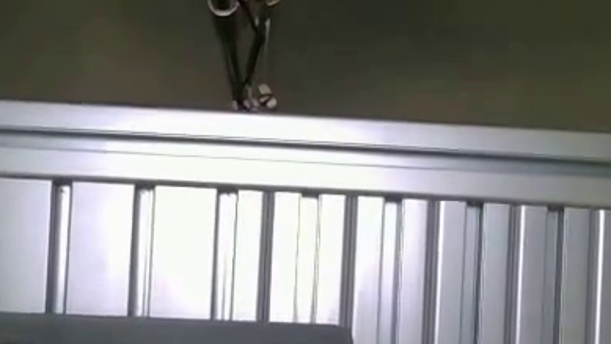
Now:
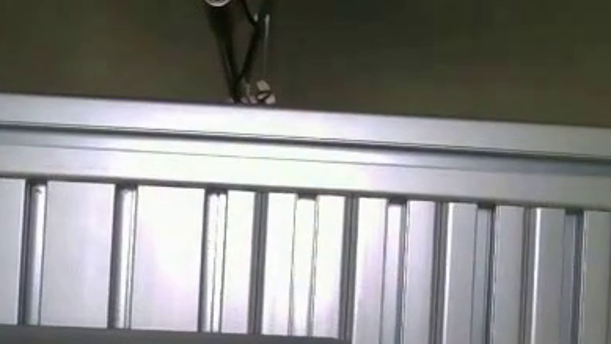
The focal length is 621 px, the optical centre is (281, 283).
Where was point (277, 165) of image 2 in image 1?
[282, 167]
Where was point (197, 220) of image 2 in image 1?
[209, 217]
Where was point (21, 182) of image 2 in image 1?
[47, 183]
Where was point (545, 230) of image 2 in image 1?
[529, 225]
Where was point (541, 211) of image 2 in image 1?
[525, 208]
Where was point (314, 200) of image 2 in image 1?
[317, 198]
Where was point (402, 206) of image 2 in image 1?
[398, 204]
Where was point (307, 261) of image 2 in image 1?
[310, 255]
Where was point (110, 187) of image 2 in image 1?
[130, 187]
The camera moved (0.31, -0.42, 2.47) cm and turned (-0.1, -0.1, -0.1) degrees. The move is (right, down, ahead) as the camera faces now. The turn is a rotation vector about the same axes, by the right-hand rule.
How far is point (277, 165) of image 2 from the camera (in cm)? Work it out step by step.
In image 1: (282, 167)
Lens distortion: small
With the camera's turn undone = (282, 167) rotated by (0.1, 0.1, 0.1) degrees = (283, 166)
Disparity in x = 283 - 277 = 6 px, too small to triangulate
Depth ≈ 27.2 cm
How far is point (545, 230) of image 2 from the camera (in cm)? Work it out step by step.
In image 1: (529, 225)
Lens distortion: small
With the camera's turn undone = (529, 225) rotated by (0.1, 0.1, 0.1) degrees = (530, 224)
Disparity in x = 530 - 545 = -15 px
Pixels from centre = 530 - 281 = 249 px
Depth = (focal length × move right - pixels from centre × move ahead) / disparity = (621 × 0.31 - 249 × 2.47) / (-15) = (192.51 - 615.03) / (-15) = -422.52 / (-15) = 28.2 cm
